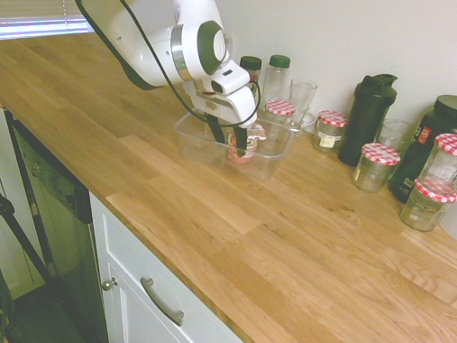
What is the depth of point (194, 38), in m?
0.57
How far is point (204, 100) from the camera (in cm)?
79.9
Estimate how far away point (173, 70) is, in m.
0.60
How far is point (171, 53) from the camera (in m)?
0.59
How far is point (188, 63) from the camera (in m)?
0.59
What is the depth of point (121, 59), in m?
0.59
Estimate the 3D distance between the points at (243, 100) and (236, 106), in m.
0.02
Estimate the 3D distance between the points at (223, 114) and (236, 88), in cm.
9.1
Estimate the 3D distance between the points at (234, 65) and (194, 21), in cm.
14.2
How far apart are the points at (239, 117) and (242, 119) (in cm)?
1.1
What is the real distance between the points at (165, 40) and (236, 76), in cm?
15.7
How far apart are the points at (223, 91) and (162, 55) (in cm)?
14.0
